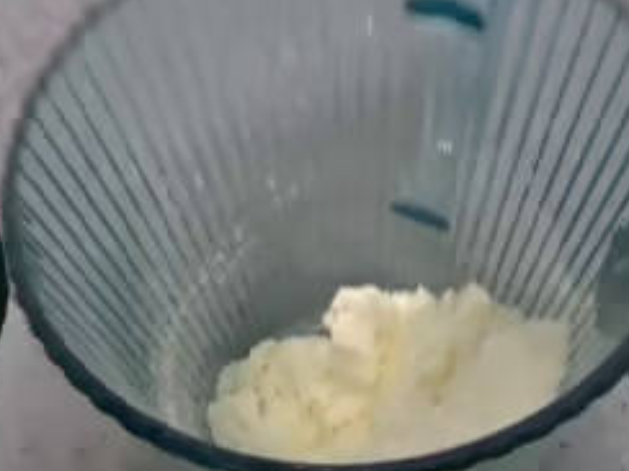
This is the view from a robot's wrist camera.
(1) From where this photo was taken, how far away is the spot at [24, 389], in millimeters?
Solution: Its depth is about 203 mm.
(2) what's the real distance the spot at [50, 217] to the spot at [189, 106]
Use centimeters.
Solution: Roughly 3.2 cm in a straight line.
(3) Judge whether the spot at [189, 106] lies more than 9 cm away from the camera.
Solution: Yes.
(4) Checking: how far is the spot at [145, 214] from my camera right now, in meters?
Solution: It's 0.145 m away.
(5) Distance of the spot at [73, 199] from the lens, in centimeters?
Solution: The camera is 13.1 cm from the spot at [73, 199].
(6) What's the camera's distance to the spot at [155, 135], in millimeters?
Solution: The camera is 141 mm from the spot at [155, 135].
